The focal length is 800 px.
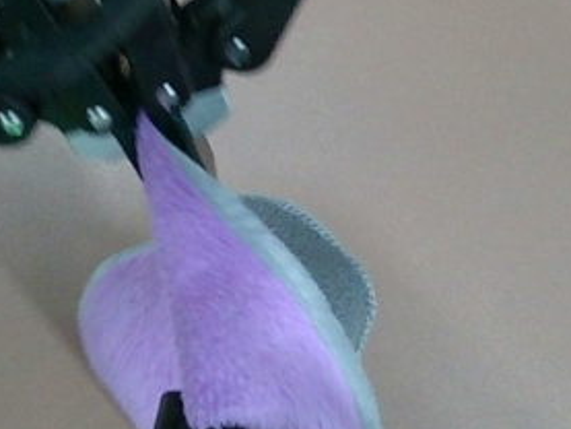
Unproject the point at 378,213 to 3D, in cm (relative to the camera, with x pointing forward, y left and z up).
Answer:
(46.3, -5.3, 0.1)

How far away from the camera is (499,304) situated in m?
0.455

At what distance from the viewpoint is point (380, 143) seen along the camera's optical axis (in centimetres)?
47.1

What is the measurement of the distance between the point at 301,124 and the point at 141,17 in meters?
0.328

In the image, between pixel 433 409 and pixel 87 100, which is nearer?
pixel 87 100

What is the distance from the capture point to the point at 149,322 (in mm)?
192

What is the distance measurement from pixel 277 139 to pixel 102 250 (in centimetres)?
11.9

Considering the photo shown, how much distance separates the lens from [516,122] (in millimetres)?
476

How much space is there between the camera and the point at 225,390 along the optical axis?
0.515 feet

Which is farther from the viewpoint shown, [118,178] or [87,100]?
[118,178]

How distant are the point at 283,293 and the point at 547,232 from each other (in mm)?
336

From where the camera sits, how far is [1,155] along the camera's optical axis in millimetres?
461

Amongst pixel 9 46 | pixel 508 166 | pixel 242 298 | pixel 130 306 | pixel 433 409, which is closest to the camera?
pixel 9 46

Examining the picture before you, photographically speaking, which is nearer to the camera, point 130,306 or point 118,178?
point 130,306

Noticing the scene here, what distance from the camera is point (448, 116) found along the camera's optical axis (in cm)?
47.6

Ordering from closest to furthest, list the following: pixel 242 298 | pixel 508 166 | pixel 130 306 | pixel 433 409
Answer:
pixel 242 298, pixel 130 306, pixel 433 409, pixel 508 166

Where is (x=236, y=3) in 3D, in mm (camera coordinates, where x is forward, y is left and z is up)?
(160, 10, 43)

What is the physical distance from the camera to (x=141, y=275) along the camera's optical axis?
19.9cm

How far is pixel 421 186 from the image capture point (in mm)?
467

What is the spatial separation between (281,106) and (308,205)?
62mm

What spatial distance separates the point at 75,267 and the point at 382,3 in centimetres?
24.4

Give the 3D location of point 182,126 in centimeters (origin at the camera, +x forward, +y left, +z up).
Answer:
(16.8, 2.2, 1.9)
